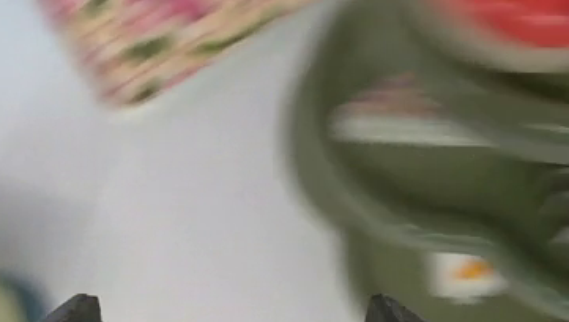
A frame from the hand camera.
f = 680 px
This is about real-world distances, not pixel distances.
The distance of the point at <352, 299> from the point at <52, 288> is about 20.3cm.
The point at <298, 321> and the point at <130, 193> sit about 14.7cm from each other.
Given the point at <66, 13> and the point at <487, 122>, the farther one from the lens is the point at <66, 13>.
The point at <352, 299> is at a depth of 42.9cm.
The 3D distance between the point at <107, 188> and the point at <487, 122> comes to 33.0cm.
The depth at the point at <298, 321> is 42.8cm.
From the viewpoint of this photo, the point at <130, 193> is 46.9cm away.
